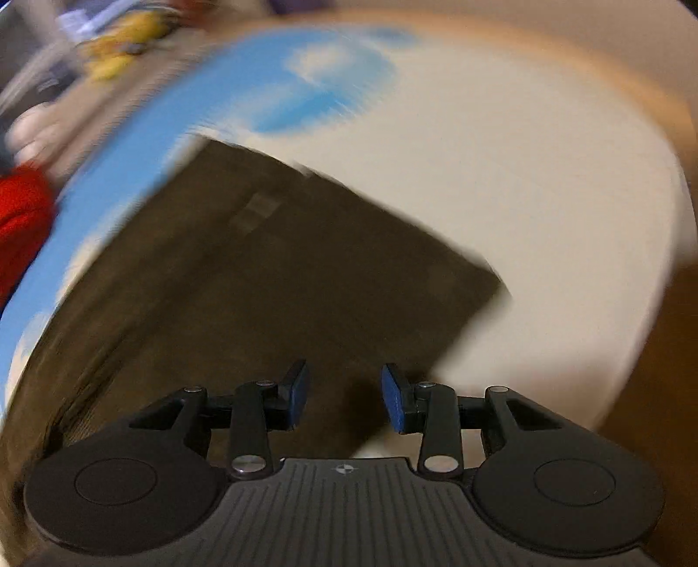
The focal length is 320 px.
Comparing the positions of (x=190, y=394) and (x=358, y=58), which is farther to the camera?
(x=358, y=58)

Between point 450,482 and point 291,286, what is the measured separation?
8.72 inches

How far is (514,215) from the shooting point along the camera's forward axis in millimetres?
239

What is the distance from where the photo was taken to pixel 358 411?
7.85 inches

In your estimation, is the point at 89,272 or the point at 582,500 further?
the point at 89,272

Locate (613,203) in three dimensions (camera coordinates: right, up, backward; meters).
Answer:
(0.240, 0.081, -0.213)

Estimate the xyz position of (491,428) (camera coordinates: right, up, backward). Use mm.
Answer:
(39, -36, -76)

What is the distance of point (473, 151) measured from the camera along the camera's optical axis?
286 millimetres

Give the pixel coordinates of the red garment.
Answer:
[22, 218]

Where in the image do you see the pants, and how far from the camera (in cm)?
[284,271], 27.2 cm

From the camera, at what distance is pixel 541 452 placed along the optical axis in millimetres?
54

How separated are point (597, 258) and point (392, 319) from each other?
0.171 metres

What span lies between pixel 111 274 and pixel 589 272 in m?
0.534

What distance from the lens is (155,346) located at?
0.922 ft

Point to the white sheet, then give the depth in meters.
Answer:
[545, 218], 0.229 meters

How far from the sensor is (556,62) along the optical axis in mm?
312

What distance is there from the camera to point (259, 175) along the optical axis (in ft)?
1.166

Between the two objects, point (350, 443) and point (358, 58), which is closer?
point (350, 443)

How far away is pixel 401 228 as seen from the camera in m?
0.260

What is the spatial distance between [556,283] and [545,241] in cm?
3.8
